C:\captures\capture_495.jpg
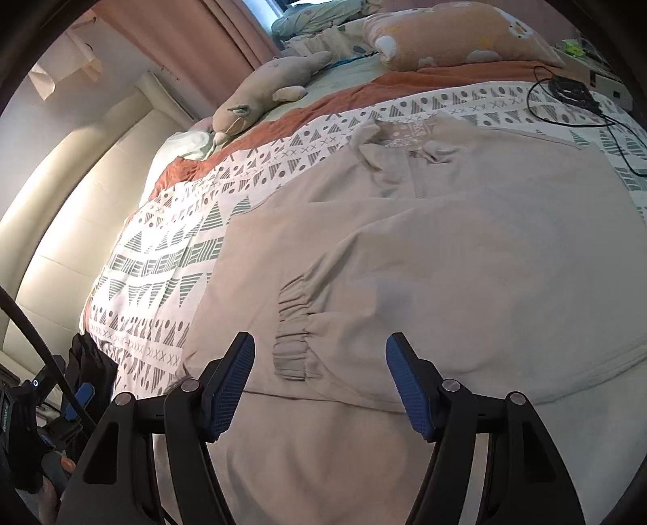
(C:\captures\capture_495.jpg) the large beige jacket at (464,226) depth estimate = 178 mm
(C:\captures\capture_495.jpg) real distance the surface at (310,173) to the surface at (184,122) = 1185 mm
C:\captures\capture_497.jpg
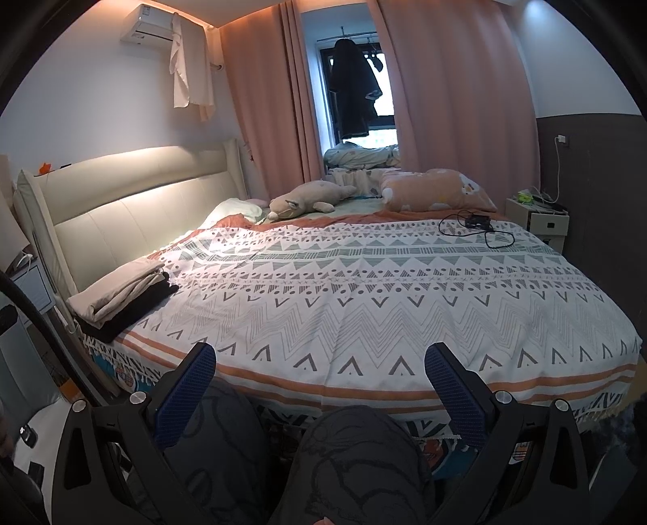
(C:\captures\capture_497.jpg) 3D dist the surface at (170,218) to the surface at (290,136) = 1052 mm
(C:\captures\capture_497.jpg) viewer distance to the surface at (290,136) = 1707 mm
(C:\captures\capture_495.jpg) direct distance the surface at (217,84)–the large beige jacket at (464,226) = 1548 mm
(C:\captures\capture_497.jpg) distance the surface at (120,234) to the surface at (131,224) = 94 mm
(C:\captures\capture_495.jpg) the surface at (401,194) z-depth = 228 mm
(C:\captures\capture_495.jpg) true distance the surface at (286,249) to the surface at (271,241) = 30 mm
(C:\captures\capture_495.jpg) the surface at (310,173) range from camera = 320 mm
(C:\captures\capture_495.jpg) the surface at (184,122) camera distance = 1025 mm
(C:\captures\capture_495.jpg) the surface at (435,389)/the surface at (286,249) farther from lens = The surface at (286,249)
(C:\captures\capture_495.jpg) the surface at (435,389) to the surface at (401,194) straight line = 198 mm
